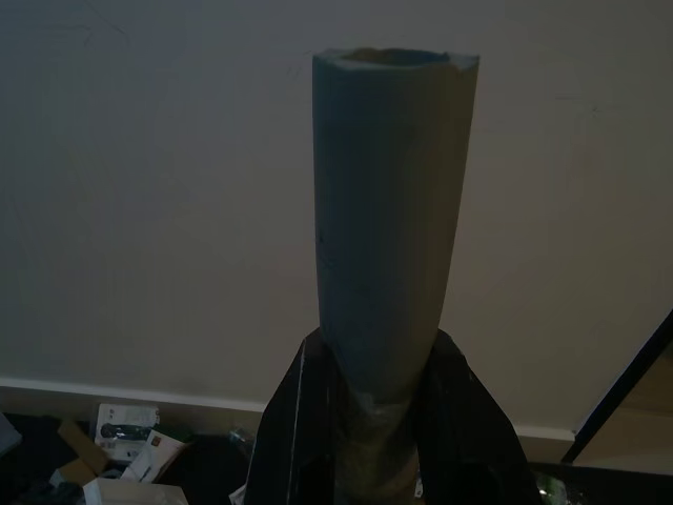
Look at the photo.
(1) Any idea how far point (302, 378) is from point (671, 473)? Measure in mm.
Solution: 952
(2) I want to know how far point (505, 153) is from the camera. Measure in mm.
Solution: 440
(3) How far is point (671, 473) from me, looking through this camera? Measure in mm.
Solution: 732
(4) Does point (417, 284) lie farther from the camera than point (561, 194)? True or false?
Solution: false
(5) From where this photo was taken, how far away is point (341, 163)? Measure in mm.
Solution: 61
